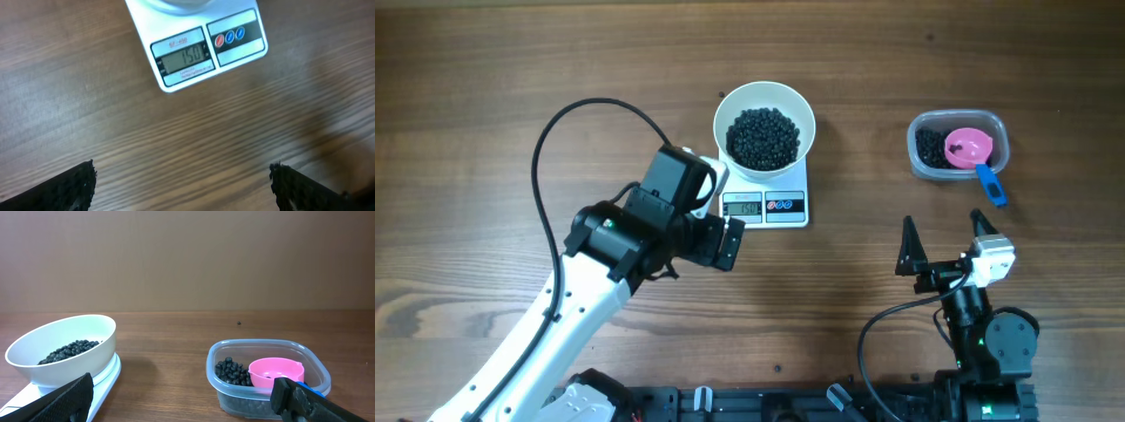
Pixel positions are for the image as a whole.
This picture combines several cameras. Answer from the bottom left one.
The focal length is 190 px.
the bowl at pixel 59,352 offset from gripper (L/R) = left by 24.5 cm
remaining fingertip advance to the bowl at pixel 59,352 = 22.8 cm
